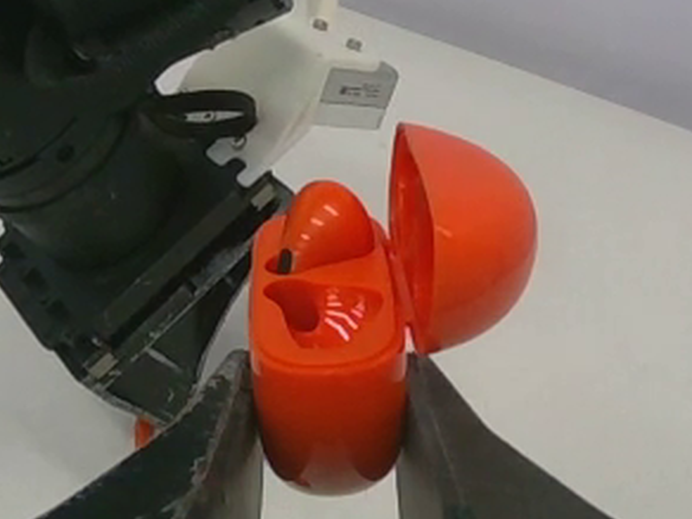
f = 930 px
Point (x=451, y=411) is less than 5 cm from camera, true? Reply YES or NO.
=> NO
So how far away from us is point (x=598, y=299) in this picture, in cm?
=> 48.4 cm.
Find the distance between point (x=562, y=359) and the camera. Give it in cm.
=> The camera is 44.2 cm from point (x=562, y=359).
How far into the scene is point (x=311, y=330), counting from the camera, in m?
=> Somewhere near 0.122 m.
